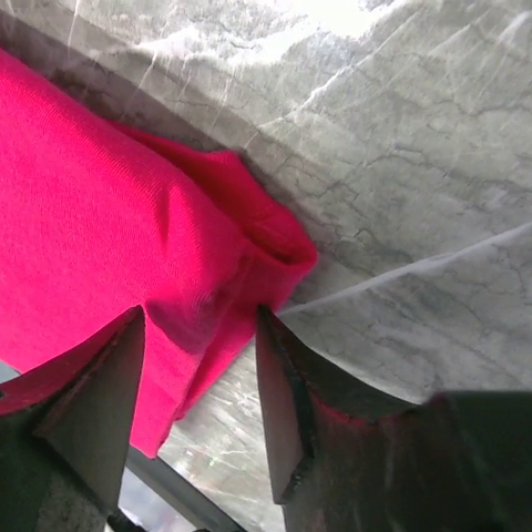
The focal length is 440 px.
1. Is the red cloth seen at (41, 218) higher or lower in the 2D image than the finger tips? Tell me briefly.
The red cloth seen at (41, 218) is higher in the 2D image.
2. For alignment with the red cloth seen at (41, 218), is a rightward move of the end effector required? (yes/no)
No
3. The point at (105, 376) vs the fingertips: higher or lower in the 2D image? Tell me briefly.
In the 2D image, the point at (105, 376) appears lower than the fingertips.
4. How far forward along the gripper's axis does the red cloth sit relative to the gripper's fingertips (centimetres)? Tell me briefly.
About 2.7 cm, forward only.
